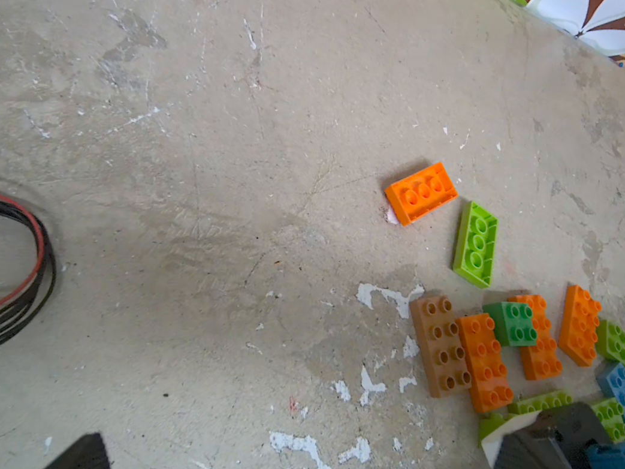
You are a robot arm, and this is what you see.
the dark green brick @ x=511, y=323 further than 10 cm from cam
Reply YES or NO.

YES

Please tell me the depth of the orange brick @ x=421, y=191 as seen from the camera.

33.1 cm

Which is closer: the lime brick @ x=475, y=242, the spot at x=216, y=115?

the spot at x=216, y=115

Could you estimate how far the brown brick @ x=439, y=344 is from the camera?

29.2 cm

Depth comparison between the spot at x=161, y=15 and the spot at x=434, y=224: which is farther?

the spot at x=434, y=224

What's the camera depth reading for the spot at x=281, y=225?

27.1 cm

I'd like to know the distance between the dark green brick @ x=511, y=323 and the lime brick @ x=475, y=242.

6.7 cm

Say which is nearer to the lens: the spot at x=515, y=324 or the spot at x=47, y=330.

the spot at x=47, y=330

